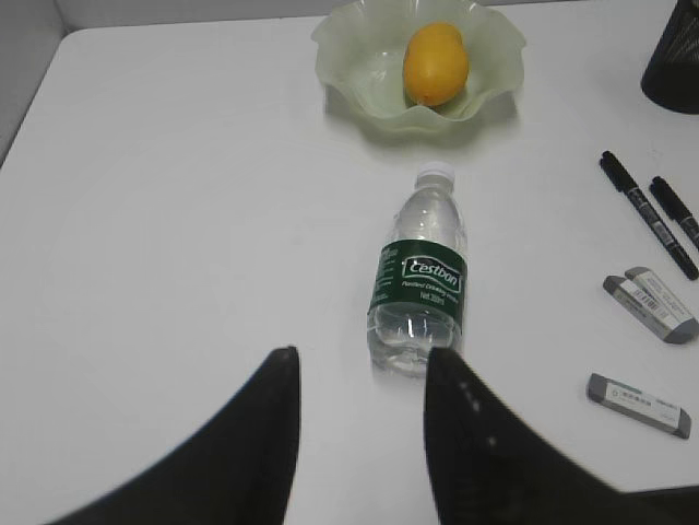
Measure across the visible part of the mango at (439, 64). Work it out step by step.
Real size ≈ 6.1 cm
Edge pixels: (404, 64), (468, 64)
Size in pixels = 468 - 404 = 64 px
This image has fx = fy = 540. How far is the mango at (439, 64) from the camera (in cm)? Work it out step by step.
Distance from the camera = focal length * real size / size in pixels = 540 * 6.1 / 64 = 51.5 cm
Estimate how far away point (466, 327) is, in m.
0.39
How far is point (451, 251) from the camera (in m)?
0.38
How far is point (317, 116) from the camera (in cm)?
54.5
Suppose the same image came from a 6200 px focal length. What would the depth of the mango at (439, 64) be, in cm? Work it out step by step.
Distance from the camera = focal length * real size / size in pixels = 6200 * 6.1 / 64 = 590.9 cm
